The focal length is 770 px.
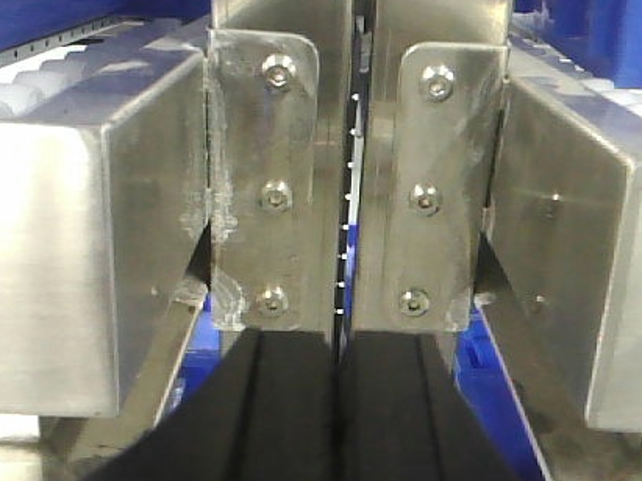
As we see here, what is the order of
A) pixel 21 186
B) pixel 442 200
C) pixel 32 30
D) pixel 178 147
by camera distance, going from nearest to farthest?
pixel 21 186
pixel 178 147
pixel 442 200
pixel 32 30

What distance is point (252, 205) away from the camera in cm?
31.5

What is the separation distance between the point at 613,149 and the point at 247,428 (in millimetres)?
133

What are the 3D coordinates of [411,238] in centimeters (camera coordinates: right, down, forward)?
(3.9, -0.1, 32.8)

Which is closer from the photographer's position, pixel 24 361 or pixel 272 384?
pixel 272 384

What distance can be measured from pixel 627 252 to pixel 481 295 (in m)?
0.161

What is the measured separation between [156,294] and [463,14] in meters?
0.153

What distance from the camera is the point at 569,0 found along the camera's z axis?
580mm

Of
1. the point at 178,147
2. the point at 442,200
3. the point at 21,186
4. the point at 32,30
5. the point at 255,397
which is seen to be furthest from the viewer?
the point at 32,30

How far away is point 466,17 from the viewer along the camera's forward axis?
11.15 inches

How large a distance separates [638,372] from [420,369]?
110 mm

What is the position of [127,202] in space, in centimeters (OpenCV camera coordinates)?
(-4.7, -0.9, 18.6)

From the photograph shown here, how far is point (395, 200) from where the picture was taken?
31.9cm

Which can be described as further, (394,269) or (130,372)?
(394,269)

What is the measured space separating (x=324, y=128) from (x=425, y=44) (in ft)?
0.164

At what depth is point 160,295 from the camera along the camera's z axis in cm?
22.6

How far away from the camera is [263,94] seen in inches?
11.49

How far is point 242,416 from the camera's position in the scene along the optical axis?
0.092 meters

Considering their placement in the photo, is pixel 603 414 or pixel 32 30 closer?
pixel 603 414

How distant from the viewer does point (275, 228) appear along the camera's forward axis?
0.319 metres

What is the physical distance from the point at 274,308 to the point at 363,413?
0.807 ft

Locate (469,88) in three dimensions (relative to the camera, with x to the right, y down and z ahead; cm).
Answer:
(5.7, -5.9, 29.6)

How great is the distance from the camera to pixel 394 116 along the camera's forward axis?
0.990 feet
